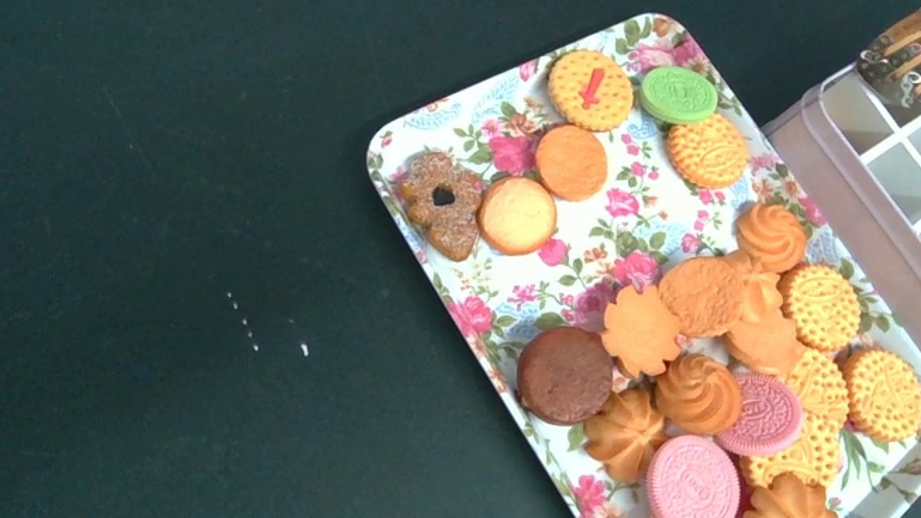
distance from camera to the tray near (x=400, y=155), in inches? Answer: The tray near (x=400, y=155) sits about 12.1 in away.
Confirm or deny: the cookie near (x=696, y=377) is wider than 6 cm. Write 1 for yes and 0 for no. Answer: 0
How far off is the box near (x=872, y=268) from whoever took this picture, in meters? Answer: Its depth is about 0.336 m.
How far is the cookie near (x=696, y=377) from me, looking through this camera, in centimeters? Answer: I'd say 28.6 cm.
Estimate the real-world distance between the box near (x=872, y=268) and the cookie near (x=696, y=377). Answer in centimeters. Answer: roughly 13.3 cm
